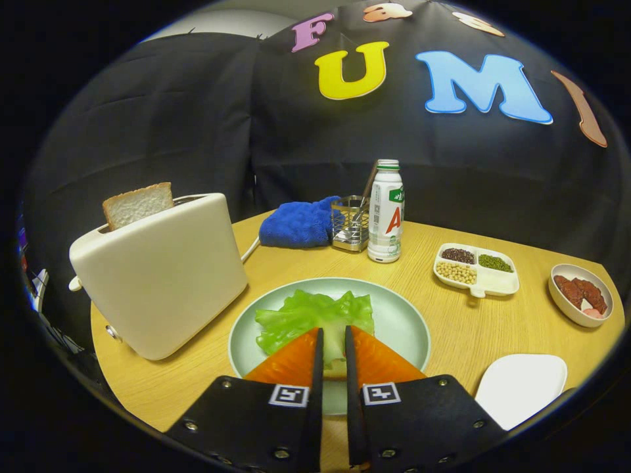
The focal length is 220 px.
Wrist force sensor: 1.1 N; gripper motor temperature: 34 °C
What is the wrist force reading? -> The wrist force reading is 1.1 N.
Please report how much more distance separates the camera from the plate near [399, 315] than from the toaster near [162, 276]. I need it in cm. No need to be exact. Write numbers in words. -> five centimetres
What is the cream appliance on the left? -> A toaster.
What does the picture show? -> A robot gripper is over a table set with various foods, dishes and kitchen items, with large colourful letters on a black backdrop behind.
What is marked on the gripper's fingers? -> Each finger has a black and white square tag on it.
